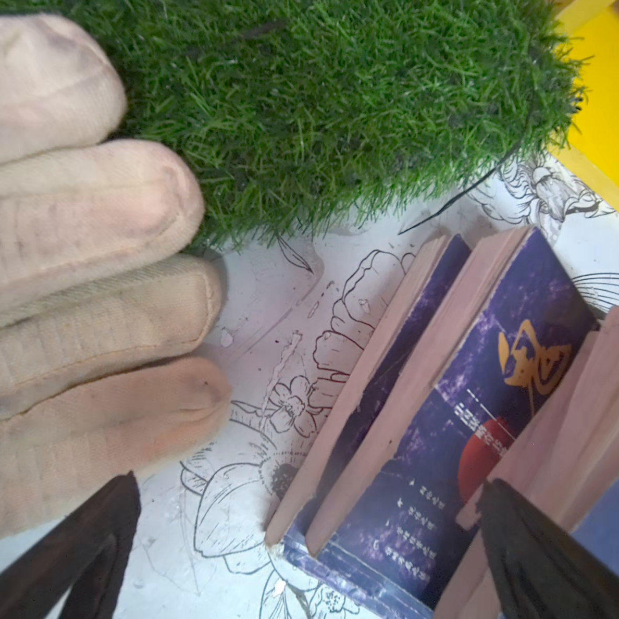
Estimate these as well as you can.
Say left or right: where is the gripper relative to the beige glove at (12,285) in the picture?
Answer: Right
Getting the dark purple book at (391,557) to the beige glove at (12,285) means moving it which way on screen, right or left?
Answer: Left
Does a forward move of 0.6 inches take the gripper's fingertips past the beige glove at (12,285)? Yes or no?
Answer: No
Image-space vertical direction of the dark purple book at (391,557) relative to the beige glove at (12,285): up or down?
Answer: Down
